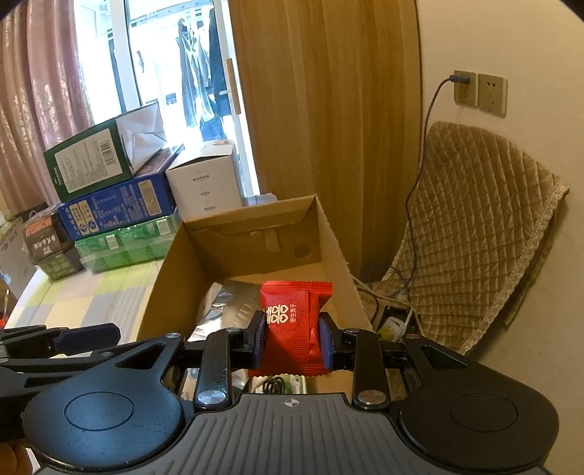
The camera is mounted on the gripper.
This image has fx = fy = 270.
- the open cardboard box @ x=171, y=263 camera depth (mm): 336
- camera-to-spot at x=146, y=80 distance (mm): 1427
- the red snack packet @ x=295, y=322 camera distance (mm): 133
- estimated 3D distance, the red snack packet @ x=295, y=322 to the spot at x=122, y=152 (mm): 465
- the spot at x=155, y=350 camera depth (mm): 79
- the spot at x=262, y=155 minus the spot at x=122, y=152 depth (mm): 258
- the spot at x=230, y=276 depth (from camera) (mm): 470
- the spot at x=419, y=154 distance from viewpoint (mm): 747
